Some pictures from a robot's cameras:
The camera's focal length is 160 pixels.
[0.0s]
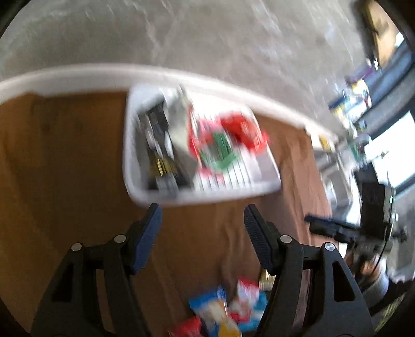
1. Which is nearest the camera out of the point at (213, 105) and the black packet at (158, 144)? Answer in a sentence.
Between the point at (213, 105) and the black packet at (158, 144), the one more in the foreground is the black packet at (158, 144).
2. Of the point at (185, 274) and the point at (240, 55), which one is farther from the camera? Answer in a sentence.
In this photo, of the point at (240, 55) and the point at (185, 274), the more distant one is the point at (240, 55).
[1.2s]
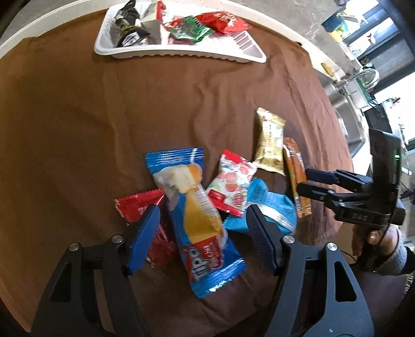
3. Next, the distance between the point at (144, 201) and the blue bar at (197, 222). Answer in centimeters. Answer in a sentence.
Going straight from the point at (144, 201) to the blue bar at (197, 222) covers 4.9 cm.
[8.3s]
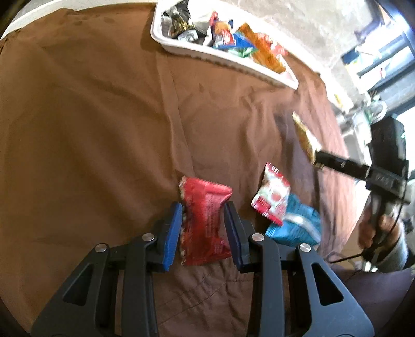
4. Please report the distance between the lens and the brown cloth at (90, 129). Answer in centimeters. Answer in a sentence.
The depth at the brown cloth at (90, 129) is 10.5 cm.
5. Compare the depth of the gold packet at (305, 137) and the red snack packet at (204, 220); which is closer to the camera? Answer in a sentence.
Looking at the gold packet at (305, 137) and the red snack packet at (204, 220), the camera sits closer to the red snack packet.
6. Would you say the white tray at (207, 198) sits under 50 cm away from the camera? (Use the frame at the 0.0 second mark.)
yes
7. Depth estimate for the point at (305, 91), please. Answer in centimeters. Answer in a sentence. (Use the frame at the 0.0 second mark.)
In camera coordinates, the point at (305, 91) has a depth of 35.8 cm.
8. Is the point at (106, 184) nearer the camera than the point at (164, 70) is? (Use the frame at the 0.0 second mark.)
yes
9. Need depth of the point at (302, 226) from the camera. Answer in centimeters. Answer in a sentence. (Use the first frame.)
From where the picture was taken, the point at (302, 226) is about 32.2 cm away.
